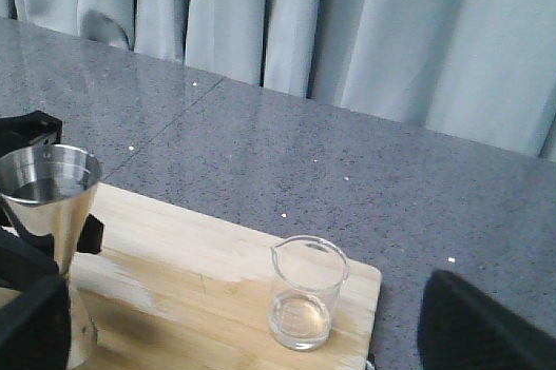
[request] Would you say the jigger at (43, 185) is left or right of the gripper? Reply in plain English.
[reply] Left, no doubt.
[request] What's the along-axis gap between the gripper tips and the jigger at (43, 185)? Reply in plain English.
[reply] Still 125 millimetres.
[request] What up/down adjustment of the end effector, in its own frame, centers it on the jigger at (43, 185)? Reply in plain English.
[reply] Go 20 millimetres down.
